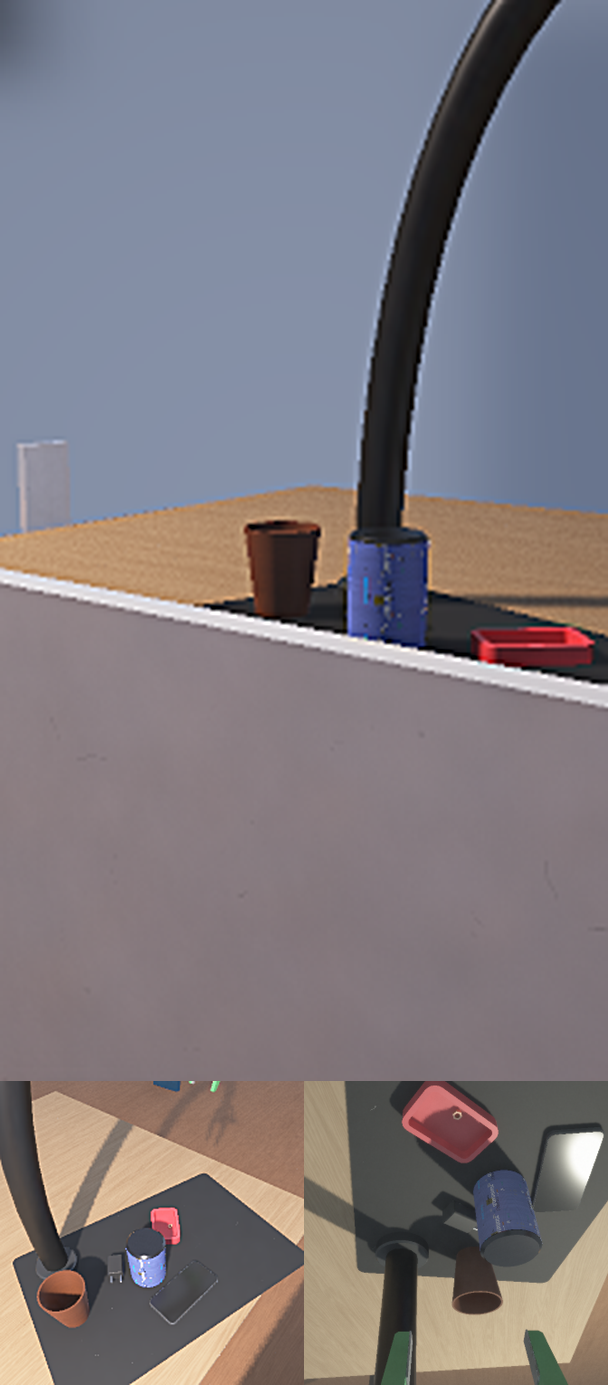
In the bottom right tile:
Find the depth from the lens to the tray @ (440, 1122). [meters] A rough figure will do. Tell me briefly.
The tray @ (440, 1122) appears at a camera distance of 0.40 m.

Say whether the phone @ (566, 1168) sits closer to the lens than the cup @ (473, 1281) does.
yep

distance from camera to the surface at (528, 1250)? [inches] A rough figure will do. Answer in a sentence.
The camera sees the surface at (528, 1250) at a depth of 17 in.

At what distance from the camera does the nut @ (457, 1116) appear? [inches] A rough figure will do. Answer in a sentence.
The range from the camera to the nut @ (457, 1116) is 16 in.

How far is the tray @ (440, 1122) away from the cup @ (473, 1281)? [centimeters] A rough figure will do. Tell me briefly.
The tray @ (440, 1122) and the cup @ (473, 1281) are 25 cm apart.

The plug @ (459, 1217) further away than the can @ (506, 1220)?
yep

